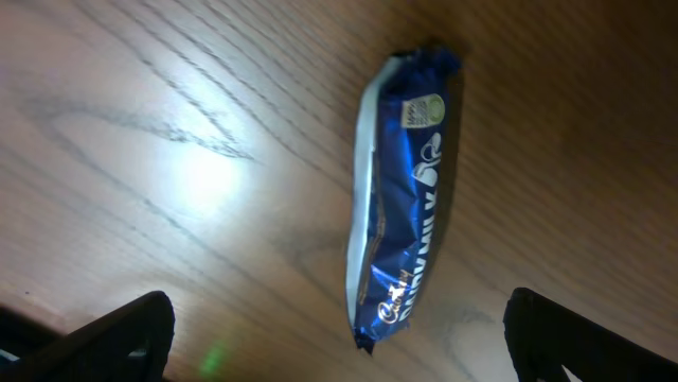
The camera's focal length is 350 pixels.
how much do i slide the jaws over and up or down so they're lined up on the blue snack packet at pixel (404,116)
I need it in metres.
0.024 to the right and 0.044 up

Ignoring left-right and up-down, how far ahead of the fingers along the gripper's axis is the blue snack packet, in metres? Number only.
0.049

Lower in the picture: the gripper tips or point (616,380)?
point (616,380)

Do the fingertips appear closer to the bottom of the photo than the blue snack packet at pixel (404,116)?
yes

